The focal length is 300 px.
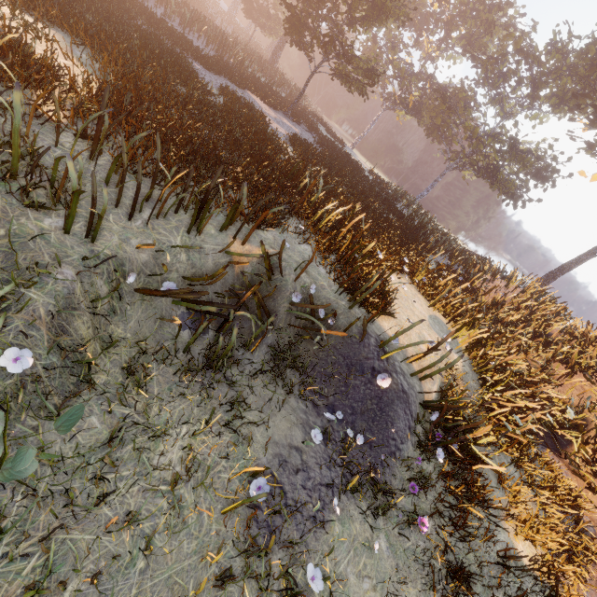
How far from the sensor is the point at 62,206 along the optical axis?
12.5 ft

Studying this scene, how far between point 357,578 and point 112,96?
9.50 meters

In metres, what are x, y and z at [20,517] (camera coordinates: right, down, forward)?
(-2.25, 1.78, 2.42)

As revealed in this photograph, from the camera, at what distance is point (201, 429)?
4066 mm

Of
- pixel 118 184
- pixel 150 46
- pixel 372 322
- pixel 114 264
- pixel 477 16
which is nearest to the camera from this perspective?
pixel 114 264

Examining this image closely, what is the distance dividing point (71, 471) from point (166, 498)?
100cm

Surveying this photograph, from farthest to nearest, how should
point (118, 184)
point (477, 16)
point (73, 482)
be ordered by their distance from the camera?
point (477, 16) > point (118, 184) > point (73, 482)

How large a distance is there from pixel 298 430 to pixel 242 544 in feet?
5.87

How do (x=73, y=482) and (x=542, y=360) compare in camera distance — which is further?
(x=542, y=360)

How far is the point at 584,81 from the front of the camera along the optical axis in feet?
73.9

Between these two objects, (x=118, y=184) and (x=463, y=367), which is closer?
(x=118, y=184)

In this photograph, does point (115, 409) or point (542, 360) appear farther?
point (542, 360)

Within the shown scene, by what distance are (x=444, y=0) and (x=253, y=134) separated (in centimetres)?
3398

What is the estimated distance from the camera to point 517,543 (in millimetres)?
5973

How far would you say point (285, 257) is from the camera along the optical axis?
6.46 m

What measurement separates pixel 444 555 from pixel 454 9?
44.5 meters

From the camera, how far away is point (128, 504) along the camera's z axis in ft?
10.2

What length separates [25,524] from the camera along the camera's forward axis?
8.66 ft

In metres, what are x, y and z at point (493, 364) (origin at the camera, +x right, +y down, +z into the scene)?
(5.68, 1.91, 8.67)

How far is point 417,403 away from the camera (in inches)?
246

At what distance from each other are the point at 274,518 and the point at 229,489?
28.0 inches

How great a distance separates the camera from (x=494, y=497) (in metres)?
6.04

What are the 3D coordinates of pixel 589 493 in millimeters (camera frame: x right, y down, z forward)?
(8959, 6025, 9203)
